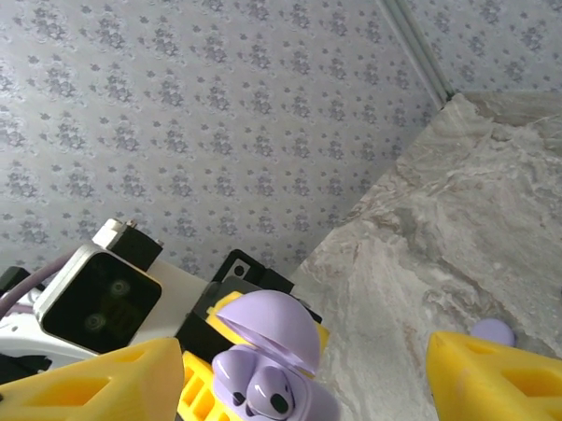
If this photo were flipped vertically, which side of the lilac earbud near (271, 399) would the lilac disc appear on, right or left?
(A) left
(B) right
B

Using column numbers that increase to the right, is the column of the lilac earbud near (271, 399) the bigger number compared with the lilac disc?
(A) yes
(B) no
B

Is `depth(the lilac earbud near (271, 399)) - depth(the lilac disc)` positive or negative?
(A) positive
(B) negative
B

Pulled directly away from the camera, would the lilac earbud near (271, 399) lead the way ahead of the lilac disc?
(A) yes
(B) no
B

